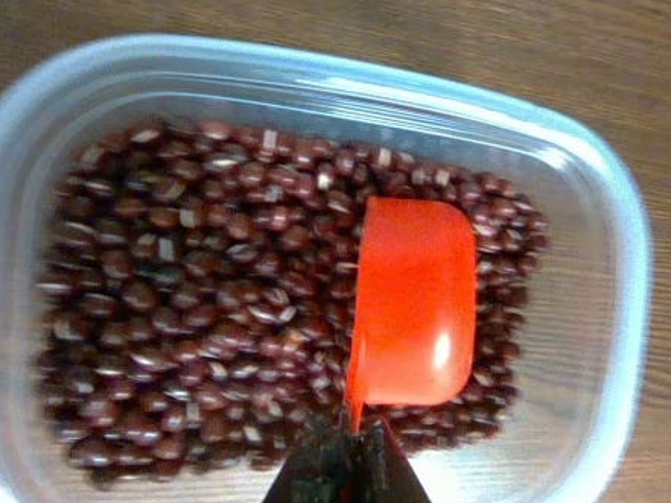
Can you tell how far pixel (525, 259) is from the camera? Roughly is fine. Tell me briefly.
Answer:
About 16 cm from the camera.
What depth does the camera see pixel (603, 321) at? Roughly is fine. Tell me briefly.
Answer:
22 cm from the camera.
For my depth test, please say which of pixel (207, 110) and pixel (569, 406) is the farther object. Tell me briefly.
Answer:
I think pixel (569, 406).
